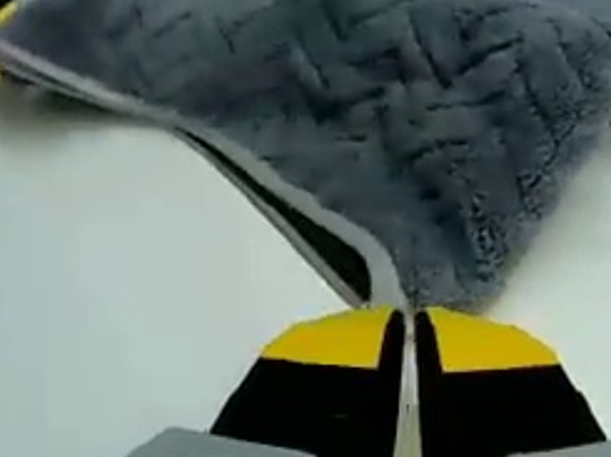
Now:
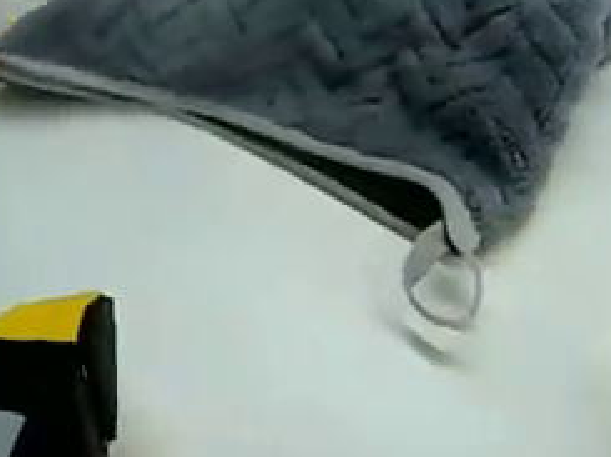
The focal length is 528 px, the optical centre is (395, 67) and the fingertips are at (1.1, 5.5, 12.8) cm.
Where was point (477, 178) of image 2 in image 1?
[432, 253]
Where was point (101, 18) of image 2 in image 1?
[109, 28]
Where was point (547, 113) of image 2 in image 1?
[533, 182]
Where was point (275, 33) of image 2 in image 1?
[263, 55]
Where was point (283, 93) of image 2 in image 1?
[273, 119]
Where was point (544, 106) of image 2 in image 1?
[530, 172]
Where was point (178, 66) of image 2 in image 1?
[179, 81]
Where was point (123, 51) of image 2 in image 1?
[128, 62]
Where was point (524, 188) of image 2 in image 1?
[486, 272]
